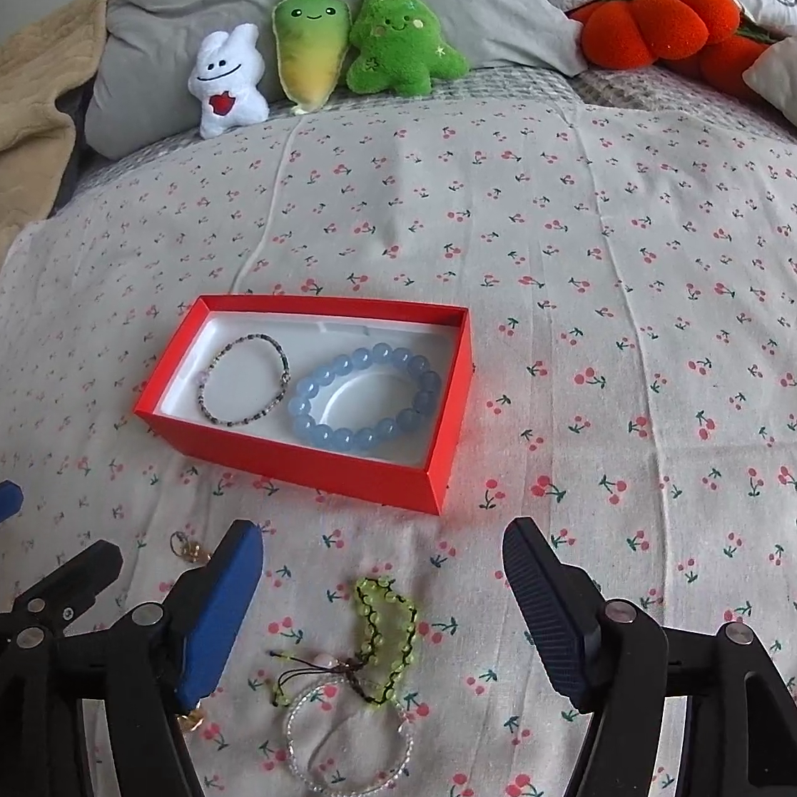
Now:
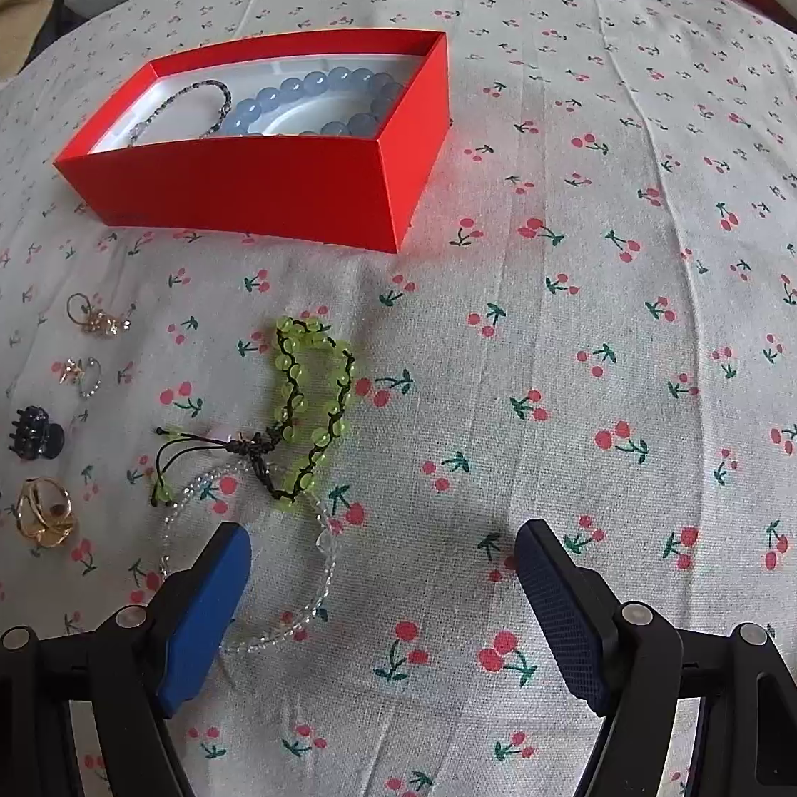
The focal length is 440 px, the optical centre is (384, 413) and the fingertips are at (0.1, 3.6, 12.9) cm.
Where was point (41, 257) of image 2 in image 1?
[125, 478]
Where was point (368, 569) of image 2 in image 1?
[433, 744]
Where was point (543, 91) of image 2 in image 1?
[550, 323]
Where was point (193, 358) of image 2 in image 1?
[291, 599]
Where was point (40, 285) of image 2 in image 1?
[130, 505]
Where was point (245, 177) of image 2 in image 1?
[319, 469]
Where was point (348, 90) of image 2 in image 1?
[391, 365]
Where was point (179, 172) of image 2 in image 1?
[258, 454]
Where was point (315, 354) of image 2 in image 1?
[387, 604]
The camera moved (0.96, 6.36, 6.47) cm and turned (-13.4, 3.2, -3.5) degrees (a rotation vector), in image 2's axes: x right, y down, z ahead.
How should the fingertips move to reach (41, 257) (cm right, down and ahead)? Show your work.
In image 1: (125, 478)
Lens distortion: too large to triangulate
Depth ≈ 19.0 cm
Right of the camera ≈ -20.4 cm
Down from the camera ≈ -9.2 cm
Offset = (right, down, depth) - fingertips = (-20.4, -9.2, 19.0) - (0.1, 3.6, 12.9) = (-20.5, -12.8, 6.1) cm
Would closing now pinch that exact spot? no
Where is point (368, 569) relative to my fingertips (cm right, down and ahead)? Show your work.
In image 1: (433, 744)
Lens distortion: too large to triangulate
Depth ≈ 12.2 cm
Right of the camera ≈ -0.5 cm
Down from the camera ≈ 4.5 cm
Offset = (right, down, depth) - fingertips = (-0.5, 4.5, 12.2) - (0.1, 3.6, 12.9) = (-0.6, 0.9, -0.7) cm
Would closing now pinch that exact spot? yes
